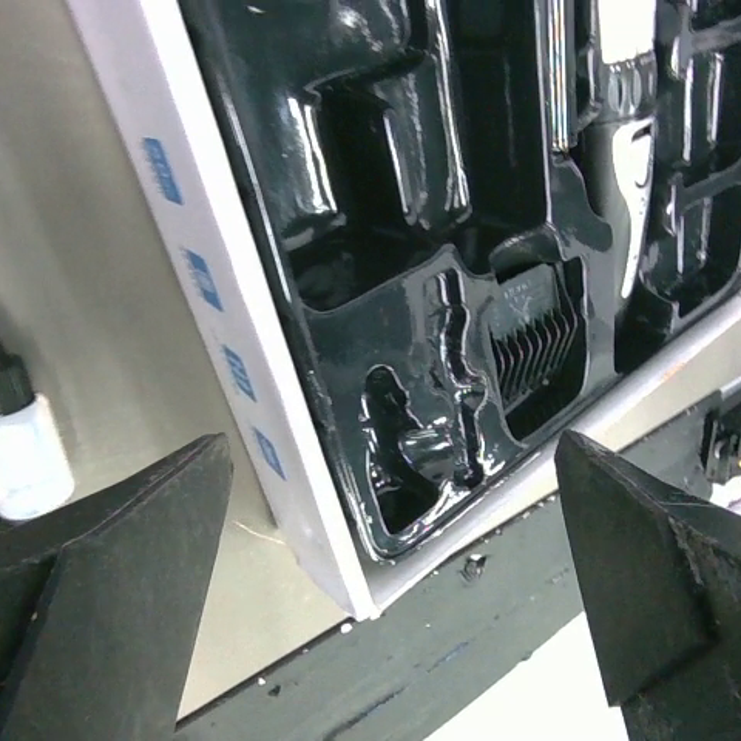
Does the TCP fall short of the open white box at (x=218, y=332) after 6 centimetres along its heading?
No.
Estimate how much forward motion is left before the fingertips draw level with the black tray at (x=349, y=186).
About 9.2 centimetres.
For alignment with the little bottle at (x=6, y=440), is a left correction of the hand required?
Yes.
I need to line up with the comb guard at (x=531, y=332). How far sideways?
Right: 5.3 centimetres.
Identify whether the black tray at (x=349, y=186) is left or right of the gripper in the image.
Left.
Check: the open white box at (x=218, y=332) lies to the left of the end effector?
Yes.
Depth estimate for the little bottle at (x=6, y=440), please.
About 15.6 centimetres.
